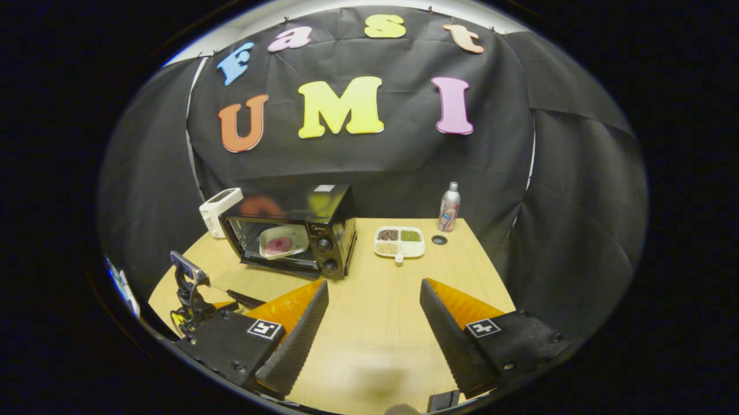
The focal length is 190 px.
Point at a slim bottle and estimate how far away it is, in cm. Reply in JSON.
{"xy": [450, 199], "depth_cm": 59.3}
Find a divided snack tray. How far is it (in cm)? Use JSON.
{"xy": [391, 246], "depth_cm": 55.6}
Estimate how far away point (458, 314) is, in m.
0.083
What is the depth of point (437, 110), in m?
0.623
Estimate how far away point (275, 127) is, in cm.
68.9
